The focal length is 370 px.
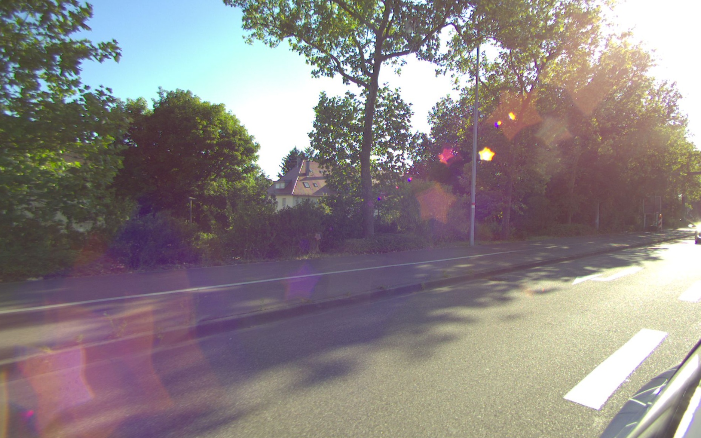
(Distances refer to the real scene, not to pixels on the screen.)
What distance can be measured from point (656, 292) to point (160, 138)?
99.4 ft

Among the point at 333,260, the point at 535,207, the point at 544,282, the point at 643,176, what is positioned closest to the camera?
the point at 544,282

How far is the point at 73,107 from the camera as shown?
672 centimetres

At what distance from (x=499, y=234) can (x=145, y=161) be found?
26.0m

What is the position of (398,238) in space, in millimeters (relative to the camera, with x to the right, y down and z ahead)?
(1636, 645, 12759)

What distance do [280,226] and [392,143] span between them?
214 inches

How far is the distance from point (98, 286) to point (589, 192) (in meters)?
30.1

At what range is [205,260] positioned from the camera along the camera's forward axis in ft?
28.6

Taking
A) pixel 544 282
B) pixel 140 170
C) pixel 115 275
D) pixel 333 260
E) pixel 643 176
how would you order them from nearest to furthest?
pixel 115 275
pixel 544 282
pixel 333 260
pixel 140 170
pixel 643 176

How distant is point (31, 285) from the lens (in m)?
5.80

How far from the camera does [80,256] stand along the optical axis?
23.0 feet

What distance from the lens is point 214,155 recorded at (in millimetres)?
29014

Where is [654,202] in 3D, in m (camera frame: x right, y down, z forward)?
(28.55, -1.55, 35.53)

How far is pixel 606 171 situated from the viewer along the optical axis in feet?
86.3

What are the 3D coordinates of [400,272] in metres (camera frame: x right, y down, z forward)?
(1.12, 1.15, 8.32)

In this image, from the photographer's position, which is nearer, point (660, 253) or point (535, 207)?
point (660, 253)

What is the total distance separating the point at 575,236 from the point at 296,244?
18.0m

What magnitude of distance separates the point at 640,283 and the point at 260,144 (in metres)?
27.9

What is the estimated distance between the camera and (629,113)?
2196cm

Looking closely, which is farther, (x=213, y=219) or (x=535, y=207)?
(x=535, y=207)

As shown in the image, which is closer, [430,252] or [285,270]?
[285,270]

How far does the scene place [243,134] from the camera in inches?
1179

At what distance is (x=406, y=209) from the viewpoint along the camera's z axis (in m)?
16.0
